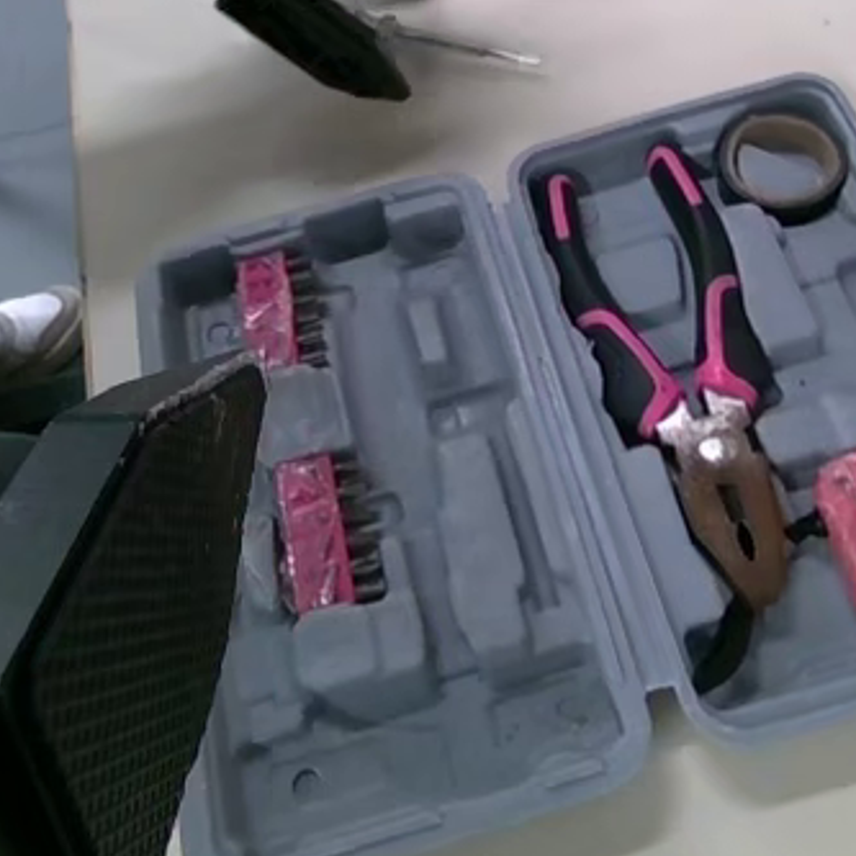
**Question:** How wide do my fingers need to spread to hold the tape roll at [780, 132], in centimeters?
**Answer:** Best guess: 4.4 centimeters.

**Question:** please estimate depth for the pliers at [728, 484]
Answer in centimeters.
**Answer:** About 28.1 centimeters.

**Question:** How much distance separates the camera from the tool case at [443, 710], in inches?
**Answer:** Estimated at 10.4 inches.

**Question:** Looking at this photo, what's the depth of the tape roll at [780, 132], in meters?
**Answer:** Close to 0.345 meters.

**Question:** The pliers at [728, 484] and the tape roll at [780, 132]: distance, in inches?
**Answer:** They're about 5.1 inches apart.

